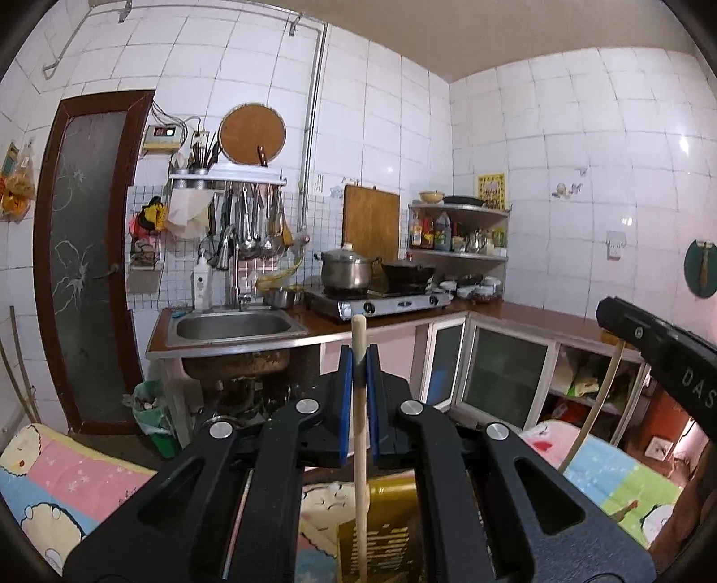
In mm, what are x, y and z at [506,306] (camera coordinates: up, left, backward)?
(-137, -988, -1672)

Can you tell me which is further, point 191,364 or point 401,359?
point 401,359

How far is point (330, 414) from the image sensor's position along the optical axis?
0.08 m

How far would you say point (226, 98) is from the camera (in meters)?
1.12

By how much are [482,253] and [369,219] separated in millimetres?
815

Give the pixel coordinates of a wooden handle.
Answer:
(359, 430)

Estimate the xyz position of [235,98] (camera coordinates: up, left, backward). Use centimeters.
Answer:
(101.8, 67.0, -115.0)

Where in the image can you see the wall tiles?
(681, 143)

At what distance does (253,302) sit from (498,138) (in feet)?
6.96

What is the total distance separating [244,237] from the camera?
4.002 ft

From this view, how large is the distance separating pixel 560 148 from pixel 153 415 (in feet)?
9.06

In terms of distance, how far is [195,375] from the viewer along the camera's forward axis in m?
0.84

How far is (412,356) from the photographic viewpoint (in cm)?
138.3

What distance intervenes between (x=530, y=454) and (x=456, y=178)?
8.105ft

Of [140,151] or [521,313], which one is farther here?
[521,313]

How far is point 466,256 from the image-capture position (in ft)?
5.72

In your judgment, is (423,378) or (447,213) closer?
(423,378)

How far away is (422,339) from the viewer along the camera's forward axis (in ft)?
4.45

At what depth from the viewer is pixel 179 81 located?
937 millimetres
